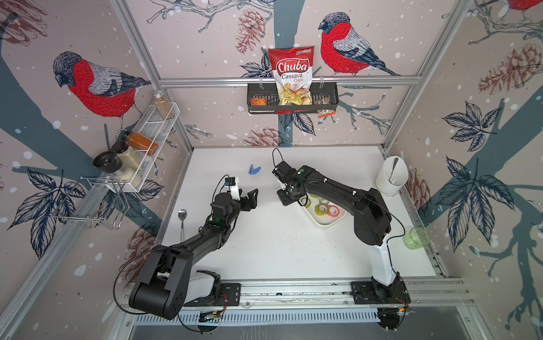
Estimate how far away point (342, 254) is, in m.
0.845
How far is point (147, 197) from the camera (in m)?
0.895
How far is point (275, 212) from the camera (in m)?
0.959
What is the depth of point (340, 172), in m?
1.102
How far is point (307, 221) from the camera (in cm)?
92.5
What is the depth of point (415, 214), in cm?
100.6
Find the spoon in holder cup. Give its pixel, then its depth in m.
(392, 180), 1.037 m
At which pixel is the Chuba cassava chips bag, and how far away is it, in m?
(293, 90), 0.876 m
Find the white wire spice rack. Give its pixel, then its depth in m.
(158, 121), 0.896 m
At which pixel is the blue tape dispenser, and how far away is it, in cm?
(252, 171), 108.9 cm
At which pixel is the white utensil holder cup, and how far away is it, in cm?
(392, 177), 97.8 cm
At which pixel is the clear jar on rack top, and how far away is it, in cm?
(162, 103), 85.4 cm
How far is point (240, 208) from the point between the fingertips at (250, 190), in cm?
12.2
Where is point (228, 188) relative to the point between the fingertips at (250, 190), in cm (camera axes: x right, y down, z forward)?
-6.2, -2.6, -12.2
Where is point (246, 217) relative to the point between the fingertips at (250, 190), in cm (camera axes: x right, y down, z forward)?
-2.4, 12.9, 6.1
